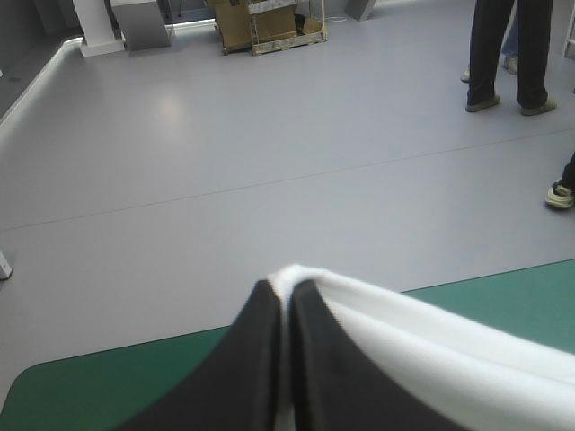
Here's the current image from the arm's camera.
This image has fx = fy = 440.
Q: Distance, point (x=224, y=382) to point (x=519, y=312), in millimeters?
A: 667 mm
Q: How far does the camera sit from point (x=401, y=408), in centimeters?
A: 6.3 cm
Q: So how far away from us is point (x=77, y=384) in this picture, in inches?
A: 24.1 in
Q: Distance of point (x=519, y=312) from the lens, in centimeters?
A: 62.8 cm
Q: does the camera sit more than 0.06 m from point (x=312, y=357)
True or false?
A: True
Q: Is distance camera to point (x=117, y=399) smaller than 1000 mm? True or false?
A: True
